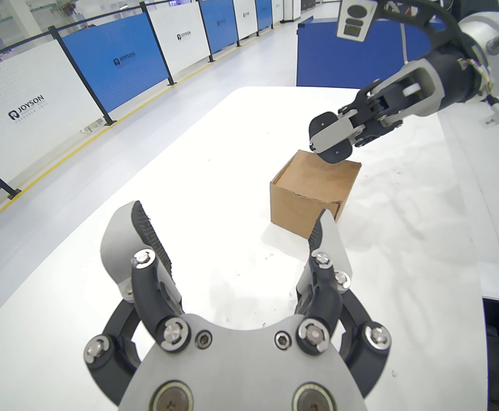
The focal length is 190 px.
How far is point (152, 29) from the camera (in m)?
2.542
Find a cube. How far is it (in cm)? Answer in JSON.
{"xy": [314, 193], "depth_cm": 21.6}
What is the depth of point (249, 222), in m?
0.290
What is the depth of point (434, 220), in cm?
24.5
